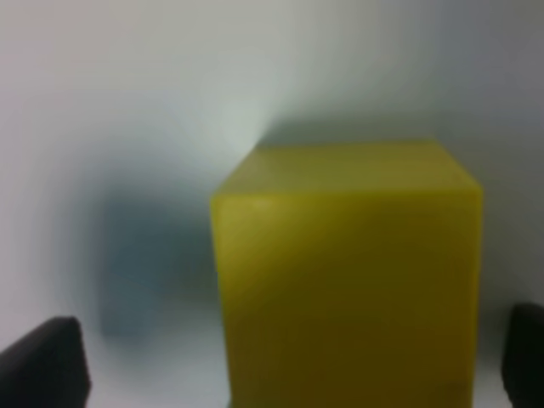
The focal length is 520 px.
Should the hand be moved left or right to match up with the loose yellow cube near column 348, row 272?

Right.

